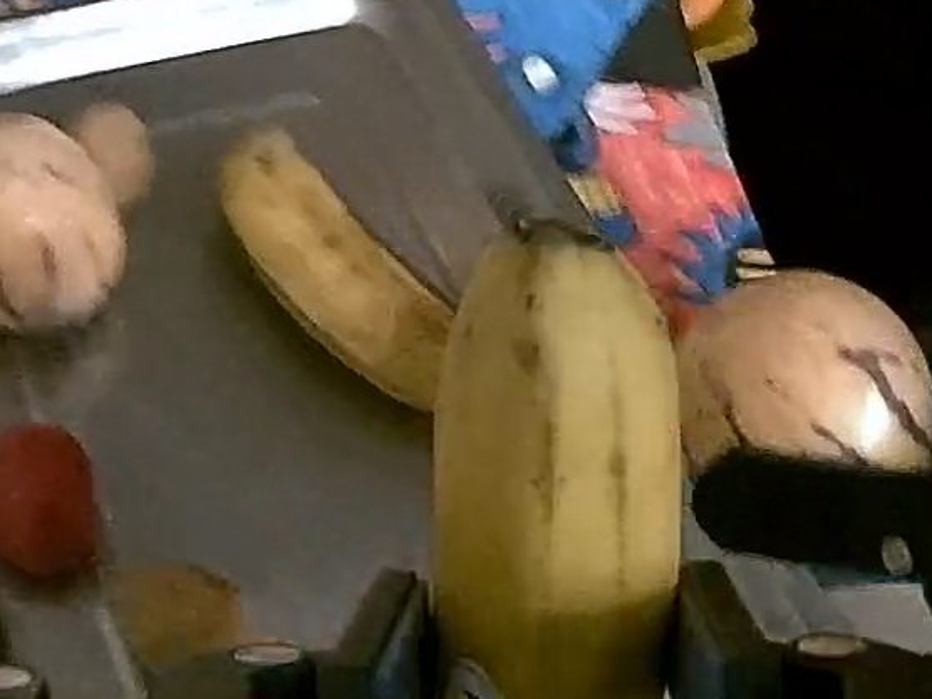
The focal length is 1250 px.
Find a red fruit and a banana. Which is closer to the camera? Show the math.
Red fruit: pixel (27, 485), depth ≈ 24.9 cm
Banana: pixel (305, 243), depth ≈ 30.1 cm
Depths: 24.9 < 30.1
Closer to the camera: red fruit
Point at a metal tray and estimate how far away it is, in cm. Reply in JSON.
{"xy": [242, 455], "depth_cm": 29.5}
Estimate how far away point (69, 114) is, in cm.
34.3
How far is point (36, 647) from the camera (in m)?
0.250
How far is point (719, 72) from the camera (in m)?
1.110
